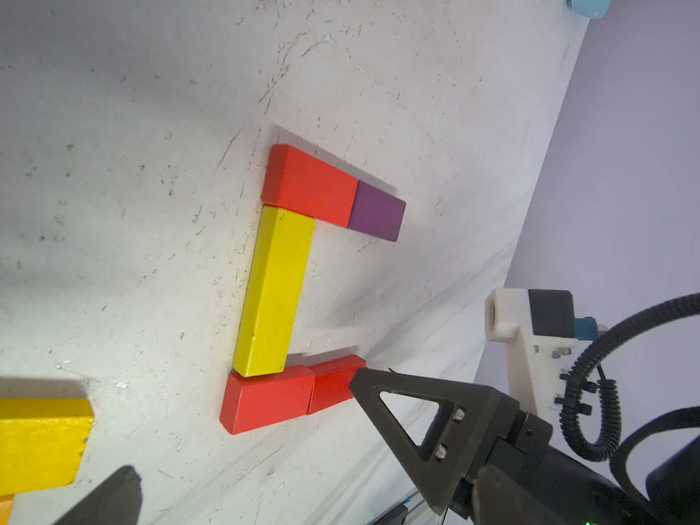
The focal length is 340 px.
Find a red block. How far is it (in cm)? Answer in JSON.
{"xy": [264, 400], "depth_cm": 20.3}
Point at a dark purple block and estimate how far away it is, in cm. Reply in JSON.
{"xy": [377, 208], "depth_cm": 23.0}
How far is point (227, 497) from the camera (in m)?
0.227
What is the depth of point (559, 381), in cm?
21.0
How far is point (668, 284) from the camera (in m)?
0.434
